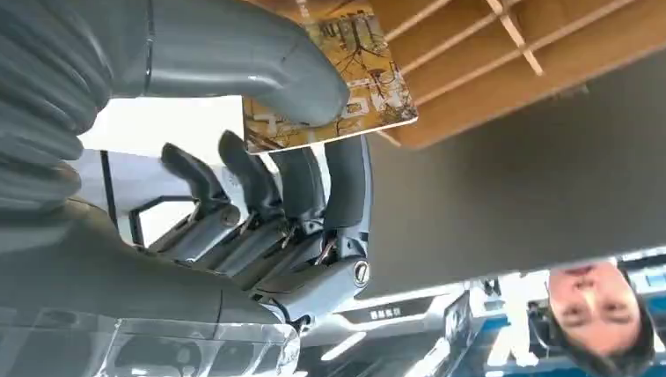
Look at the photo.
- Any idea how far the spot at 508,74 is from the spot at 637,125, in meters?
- 0.124 m
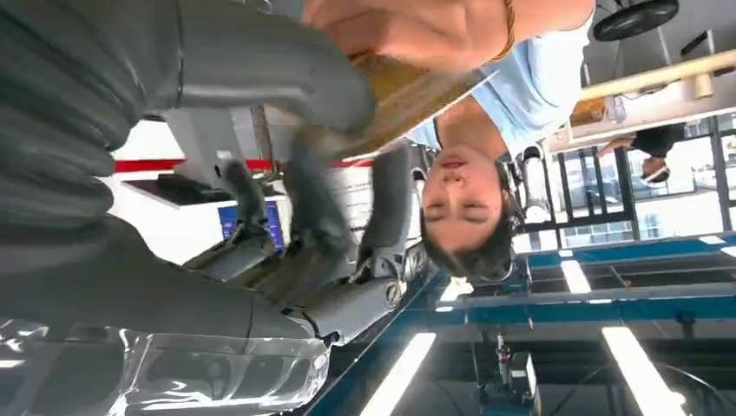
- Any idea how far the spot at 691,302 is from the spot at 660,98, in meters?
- 2.110 m
